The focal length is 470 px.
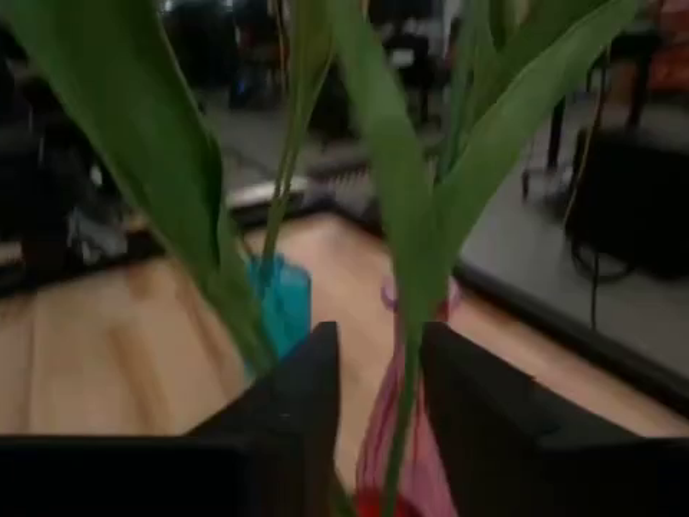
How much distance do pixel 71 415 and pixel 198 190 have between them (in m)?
0.309

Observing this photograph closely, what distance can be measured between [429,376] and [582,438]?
0.040 metres

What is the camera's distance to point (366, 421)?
323 mm

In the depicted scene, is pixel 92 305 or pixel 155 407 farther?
pixel 92 305

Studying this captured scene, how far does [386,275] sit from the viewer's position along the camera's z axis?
50.7cm

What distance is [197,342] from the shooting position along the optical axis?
1.364ft

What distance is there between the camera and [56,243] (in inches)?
20.71

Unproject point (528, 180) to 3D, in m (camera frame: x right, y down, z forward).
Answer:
(1.228, -0.521, 3.111)

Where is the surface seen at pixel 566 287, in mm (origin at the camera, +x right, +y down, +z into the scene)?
(954, 127, 2006)

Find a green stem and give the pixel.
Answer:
[399, 431]

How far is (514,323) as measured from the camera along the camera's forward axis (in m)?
0.413

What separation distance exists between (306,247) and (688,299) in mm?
1935

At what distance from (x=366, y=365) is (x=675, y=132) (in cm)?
231.0

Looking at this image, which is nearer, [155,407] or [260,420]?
[260,420]

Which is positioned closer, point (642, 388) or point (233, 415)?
point (233, 415)

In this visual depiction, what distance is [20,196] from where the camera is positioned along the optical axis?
0.499 metres

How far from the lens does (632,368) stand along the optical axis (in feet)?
1.100

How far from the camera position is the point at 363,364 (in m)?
0.377
